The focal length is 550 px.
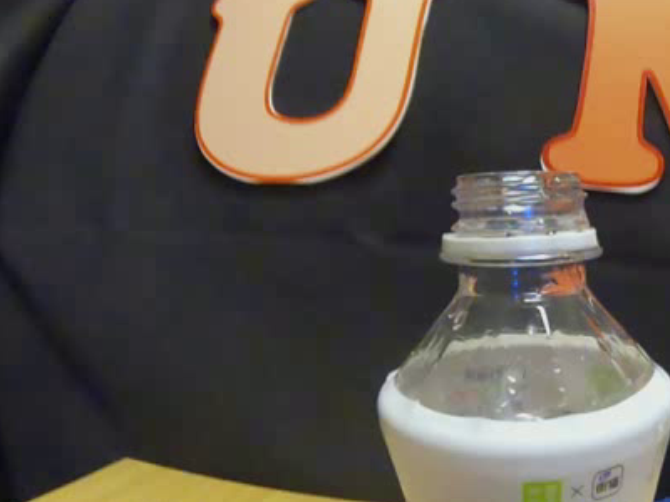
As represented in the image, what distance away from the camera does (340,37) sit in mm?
510

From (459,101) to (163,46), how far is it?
38.5cm

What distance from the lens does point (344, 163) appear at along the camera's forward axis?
493 millimetres

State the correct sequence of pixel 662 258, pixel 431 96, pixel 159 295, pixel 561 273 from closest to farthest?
pixel 561 273 < pixel 662 258 < pixel 431 96 < pixel 159 295

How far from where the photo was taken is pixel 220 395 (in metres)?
0.542

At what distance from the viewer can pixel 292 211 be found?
1.666 feet

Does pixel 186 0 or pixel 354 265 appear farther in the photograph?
pixel 186 0

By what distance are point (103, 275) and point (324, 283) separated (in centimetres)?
28.0

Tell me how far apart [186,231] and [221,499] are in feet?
1.014

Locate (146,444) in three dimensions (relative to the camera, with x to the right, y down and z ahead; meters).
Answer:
(-0.245, 0.243, 0.584)

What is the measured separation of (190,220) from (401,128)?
0.775ft

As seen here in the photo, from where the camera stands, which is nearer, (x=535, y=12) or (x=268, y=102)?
(x=535, y=12)

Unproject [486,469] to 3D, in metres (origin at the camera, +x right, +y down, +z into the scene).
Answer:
(0.022, 0.040, 0.077)

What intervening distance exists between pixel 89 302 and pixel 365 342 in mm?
347

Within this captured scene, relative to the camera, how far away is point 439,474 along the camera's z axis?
3.29 inches

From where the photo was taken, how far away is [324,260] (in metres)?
0.499

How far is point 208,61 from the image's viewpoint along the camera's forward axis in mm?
567

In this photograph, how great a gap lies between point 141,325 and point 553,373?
556mm

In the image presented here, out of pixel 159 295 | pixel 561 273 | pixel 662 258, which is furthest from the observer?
pixel 159 295

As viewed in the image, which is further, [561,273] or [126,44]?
[126,44]

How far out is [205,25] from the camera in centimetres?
58.2

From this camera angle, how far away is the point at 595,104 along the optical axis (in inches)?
16.61

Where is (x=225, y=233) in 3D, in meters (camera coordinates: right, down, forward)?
(-0.111, -0.021, 0.531)
